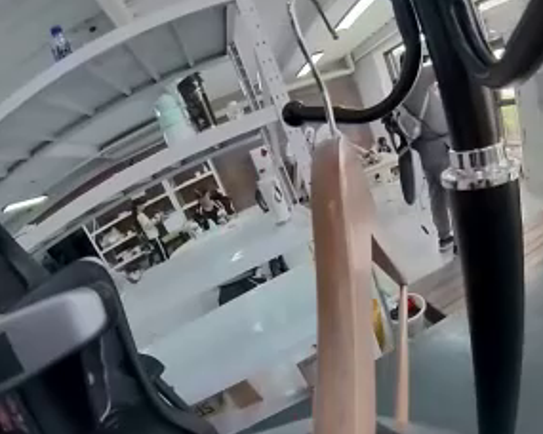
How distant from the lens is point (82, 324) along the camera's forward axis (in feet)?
1.50

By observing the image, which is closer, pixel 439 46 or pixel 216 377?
pixel 439 46

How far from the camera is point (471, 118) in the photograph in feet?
0.49

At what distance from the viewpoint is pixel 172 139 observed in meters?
0.99

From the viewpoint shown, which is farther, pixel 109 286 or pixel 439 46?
pixel 109 286

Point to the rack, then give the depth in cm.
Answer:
(490, 297), 16.6 cm

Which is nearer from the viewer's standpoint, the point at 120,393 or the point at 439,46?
the point at 439,46

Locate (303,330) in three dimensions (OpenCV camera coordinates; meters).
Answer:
(0.125, 0.482, 1.163)

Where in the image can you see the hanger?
[343, 332]

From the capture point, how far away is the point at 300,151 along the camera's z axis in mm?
972

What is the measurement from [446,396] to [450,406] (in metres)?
0.05

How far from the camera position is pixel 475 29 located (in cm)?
12.4

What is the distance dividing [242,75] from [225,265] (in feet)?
3.19

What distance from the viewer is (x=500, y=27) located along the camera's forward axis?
267.0 cm

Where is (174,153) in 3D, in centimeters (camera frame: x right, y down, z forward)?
(-30.4, -20.1, 93.2)

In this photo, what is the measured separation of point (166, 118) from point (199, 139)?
0.15m

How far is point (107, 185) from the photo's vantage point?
920 millimetres

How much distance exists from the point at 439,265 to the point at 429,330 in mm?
1052

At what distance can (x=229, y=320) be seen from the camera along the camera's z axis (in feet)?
4.76
